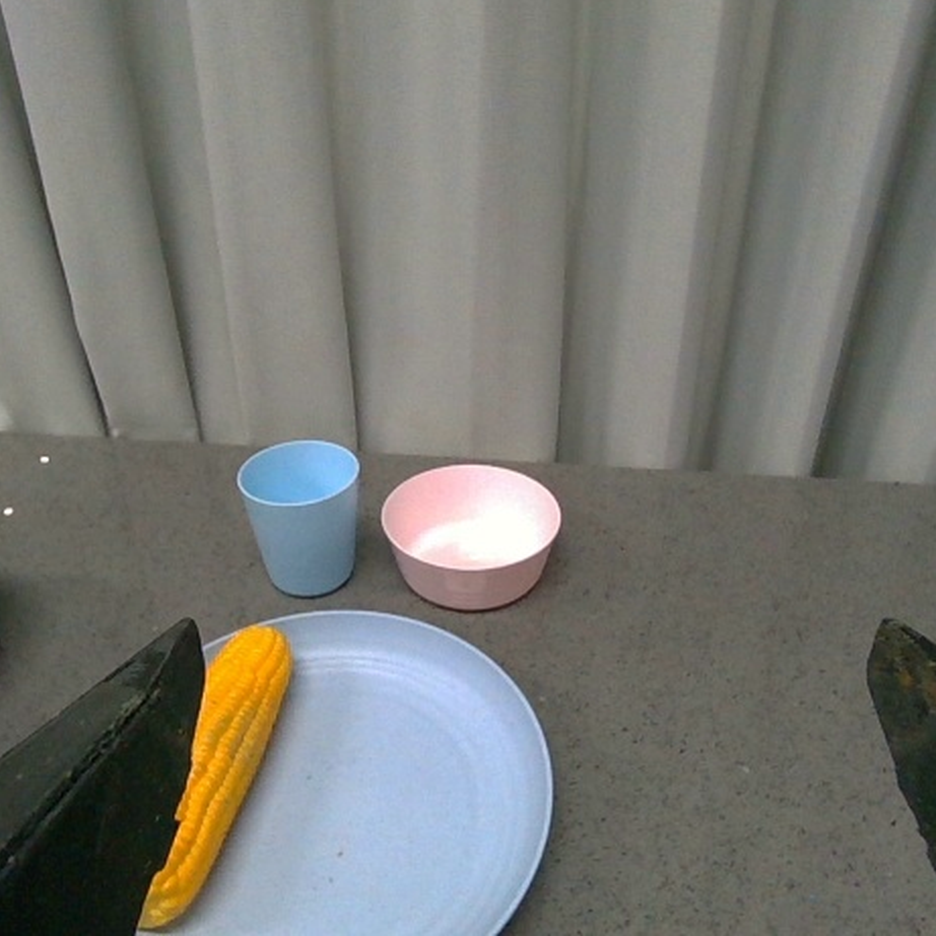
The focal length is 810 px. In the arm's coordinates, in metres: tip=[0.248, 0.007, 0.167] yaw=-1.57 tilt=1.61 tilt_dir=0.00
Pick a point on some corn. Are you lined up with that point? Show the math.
Corn: at (218, 764)
Going straight down, the gripper lands: below the picture
Offset right in the picture ≈ -0.122 m
Offset up in the picture ≈ 0.183 m
Picture right, in the arm's axes = (cos(yaw), sin(yaw)) = (cos(-1.57), sin(-1.57)) = (0.001, -1.000)
Picture up, in the arm's axes = (-sin(yaw), cos(yaw)) = (1.000, 0.001)
Move = offset right * picture right + offset up * picture up = -0.122 * (0.001, -1.000) + 0.183 * (1.000, 0.001) = (0.183, 0.122) m
Target = tip + move = (0.248, 0.007) + (0.183, 0.122) = (0.431, 0.129) m
Length of the move = sqrt(0.183^2 + 0.122^2) = 0.220 m
Lined up (within 0.02 m)? 0.220 >= 0.02, so no
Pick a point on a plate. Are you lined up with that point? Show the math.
Plate: at (392, 794)
Going straight down, the gripper lands: below the picture
Offset right in the picture ≈ -0.046 m
Offset up in the picture ≈ 0.199 m
Picture right, in the arm's axes = (cos(yaw), sin(yaw)) = (cos(-1.57), sin(-1.57)) = (0.001, -1.000)
Picture up, in the arm's axes = (-sin(yaw), cos(yaw)) = (1.000, 0.001)
Move = offset right * picture right + offset up * picture up = -0.046 * (0.001, -1.000) + 0.199 * (1.000, 0.001) = (0.199, 0.046) m
Target = tip + move = (0.248, 0.007) + (0.199, 0.046) = (0.447, 0.053) m
Length of the move = sqrt(0.199^2 + 0.046^2) = 0.204 m
Lined up (within 0.02 m)? 0.204 >= 0.02, so no
